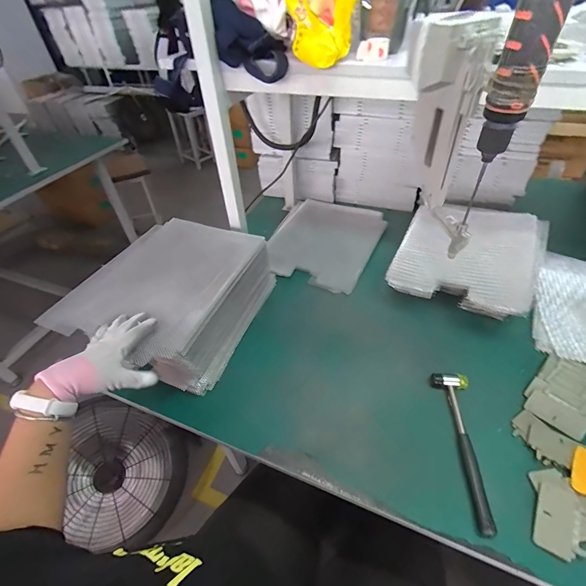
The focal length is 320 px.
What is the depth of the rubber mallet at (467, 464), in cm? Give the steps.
Edge pixels: (443, 373), (496, 534)
True size ≈ 27.5 cm
Apparent size = √((496 − 443)² + (534 − 373)²) = 169 px
Distance = focal length × true size ÷ apparent size = 320 × 27.5 ÷ 169 = 52.1 cm
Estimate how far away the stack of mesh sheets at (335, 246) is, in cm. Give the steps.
Edge pixels: (277, 227), (371, 256)
True size ≈ 28.2 cm
Apparent size = √((371 − 277)² + (256 − 227)²) = 98 px
Distance = focal length × true size ÷ apparent size = 320 × 28.2 ÷ 98 = 92.1 cm
